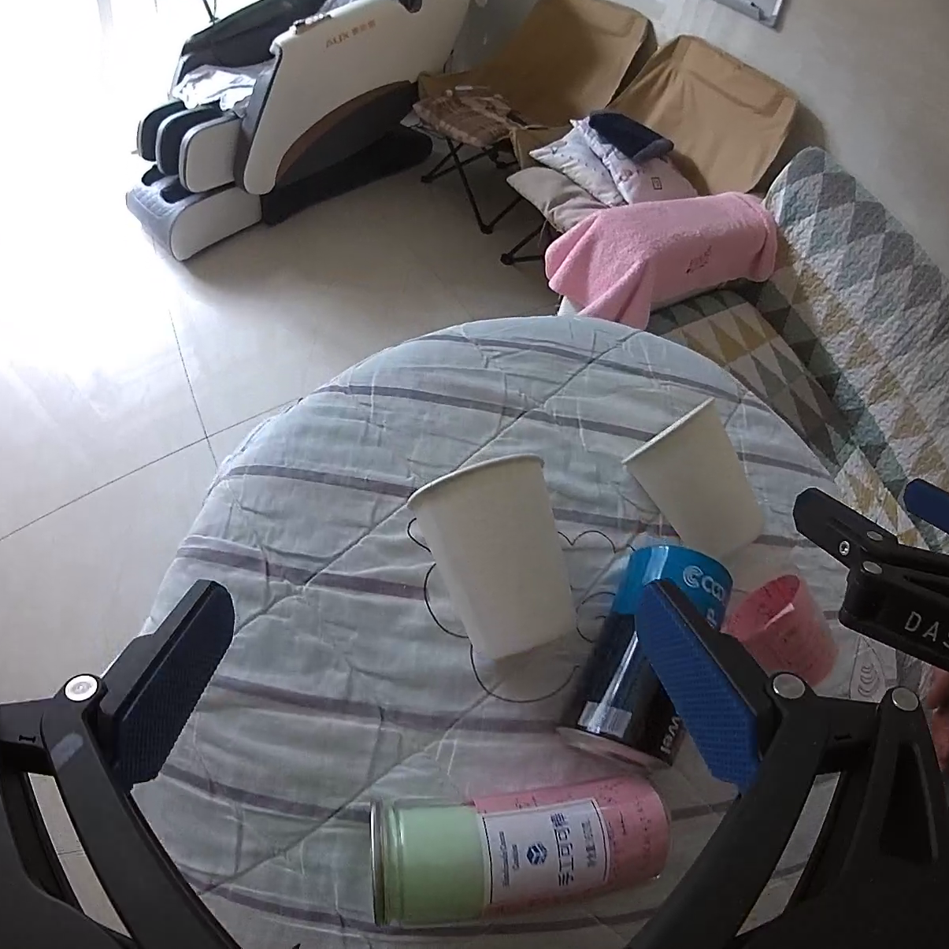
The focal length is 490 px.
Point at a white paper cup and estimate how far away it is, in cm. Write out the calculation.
Pixel: (487, 524)
Endpoints: (442, 578), (558, 535)
Size in pixels = sqrt((558 - 442)^2 + (578 - 535)^2) = 124 px
Physical size: about 5.9 cm
Distance = focal length * physical size / size in pixels = 490 * 5.9 / 124 = 23.3 cm
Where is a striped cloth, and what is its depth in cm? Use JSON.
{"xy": [339, 698], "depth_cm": 22.1}
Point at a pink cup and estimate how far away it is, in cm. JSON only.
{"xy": [780, 623], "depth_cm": 20.1}
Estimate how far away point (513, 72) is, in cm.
142.9
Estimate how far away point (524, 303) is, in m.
1.418
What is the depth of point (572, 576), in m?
0.267
